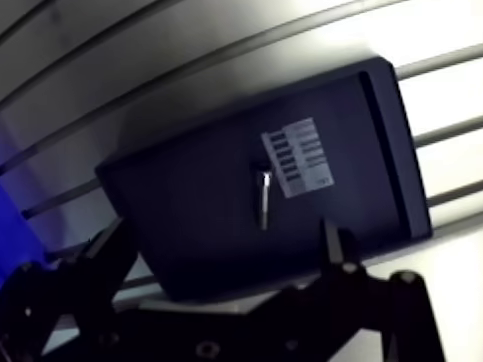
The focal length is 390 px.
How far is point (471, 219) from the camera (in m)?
0.28
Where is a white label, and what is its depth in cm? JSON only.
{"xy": [292, 143], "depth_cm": 25.4}
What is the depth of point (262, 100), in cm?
23.2
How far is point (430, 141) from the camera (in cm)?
25.9
